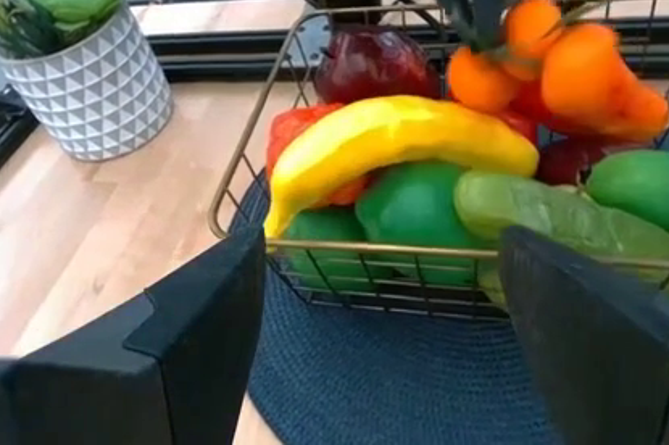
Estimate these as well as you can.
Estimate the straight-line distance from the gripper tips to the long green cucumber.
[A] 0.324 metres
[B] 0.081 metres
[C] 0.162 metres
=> [C] 0.162 metres
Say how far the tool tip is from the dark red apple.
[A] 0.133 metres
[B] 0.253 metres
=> [B] 0.253 metres
